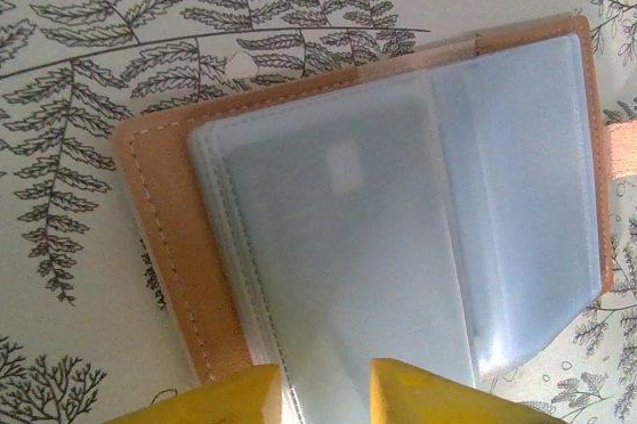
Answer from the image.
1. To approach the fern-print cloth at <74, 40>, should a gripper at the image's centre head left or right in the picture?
Left.
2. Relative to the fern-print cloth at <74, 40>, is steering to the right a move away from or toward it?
Away from.
